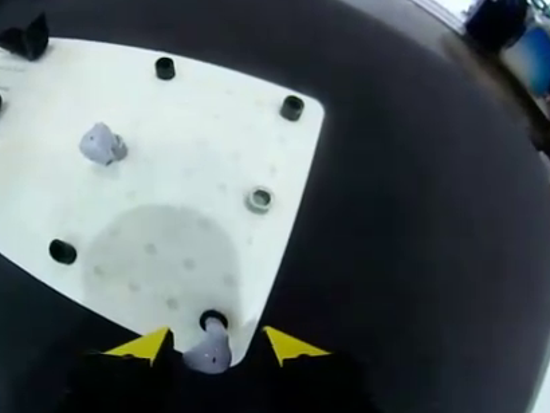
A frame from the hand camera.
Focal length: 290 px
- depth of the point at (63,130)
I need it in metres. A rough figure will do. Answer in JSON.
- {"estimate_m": 0.13}
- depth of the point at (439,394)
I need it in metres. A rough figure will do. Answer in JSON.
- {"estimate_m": 0.13}
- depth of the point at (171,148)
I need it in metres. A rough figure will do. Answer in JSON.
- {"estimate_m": 0.14}
